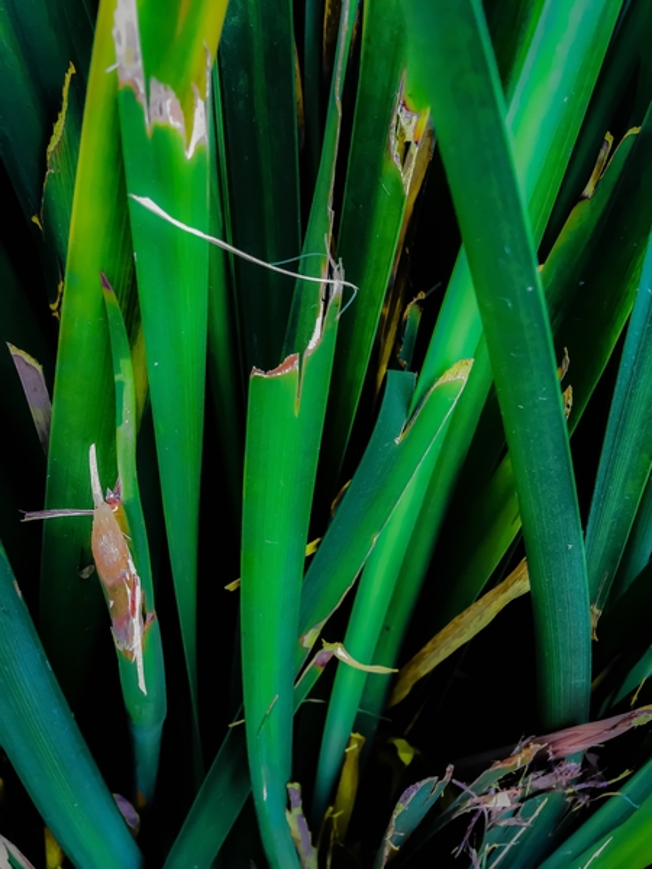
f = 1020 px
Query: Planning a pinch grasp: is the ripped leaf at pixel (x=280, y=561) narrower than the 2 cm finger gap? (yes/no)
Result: No.
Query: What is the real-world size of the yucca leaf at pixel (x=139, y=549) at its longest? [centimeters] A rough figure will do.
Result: 26 cm.
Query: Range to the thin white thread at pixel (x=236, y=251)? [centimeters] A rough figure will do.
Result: 43 cm.
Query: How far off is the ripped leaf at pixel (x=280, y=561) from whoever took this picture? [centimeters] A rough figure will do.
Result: 48 cm.
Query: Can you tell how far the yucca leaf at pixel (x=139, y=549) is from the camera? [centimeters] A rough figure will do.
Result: 48 cm.
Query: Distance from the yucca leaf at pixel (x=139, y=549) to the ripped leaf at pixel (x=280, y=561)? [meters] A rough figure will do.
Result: 0.07 m.
